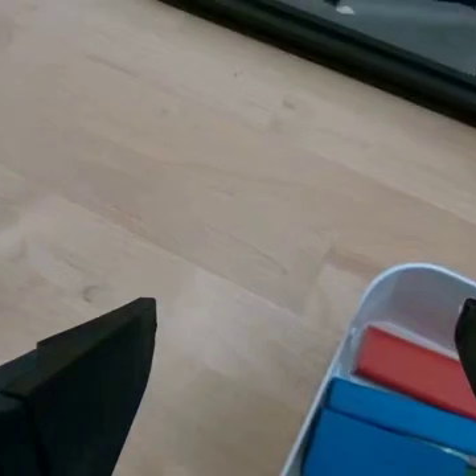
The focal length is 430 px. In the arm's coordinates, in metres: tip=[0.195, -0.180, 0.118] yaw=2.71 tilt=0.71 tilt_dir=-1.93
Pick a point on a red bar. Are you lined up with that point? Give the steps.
Red bar: at (402, 365)
Spot straight below the gripper: (303, 356)
Gap right in the picture ≈ 0.049 m
Gap up in the picture ≈ -0.006 m
Picture right, in the arm's axes = (cos(yaw), sin(yaw)) = (cos(2.71), sin(2.71)) = (-0.908, 0.418)
Picture up, in the arm's axes = (-sin(yaw), cos(yaw)) = (-0.418, -0.908)
Move = gap right × picture right + gap up × picture up = 0.049 × (-0.908, 0.418) + (-0.006) × (-0.418, -0.908) = (-0.042, 0.026) m
New position = tip + move = (0.195, -0.180) + (-0.042, 0.026) = (0.153, -0.154) m
Length of the move = √((-0.042)² + 0.026²) = 0.049 m
Lined up (within 0.02 m)? 0.049 ≥ 0.02, so no
